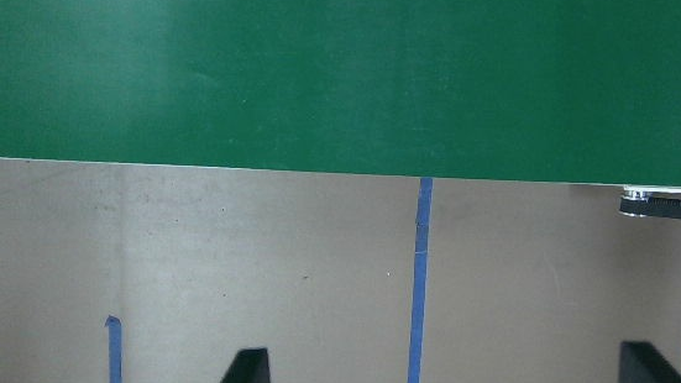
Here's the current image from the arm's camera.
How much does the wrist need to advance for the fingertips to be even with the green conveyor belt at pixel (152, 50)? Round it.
~23 cm
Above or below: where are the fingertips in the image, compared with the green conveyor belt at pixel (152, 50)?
below
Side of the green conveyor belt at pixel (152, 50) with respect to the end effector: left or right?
left
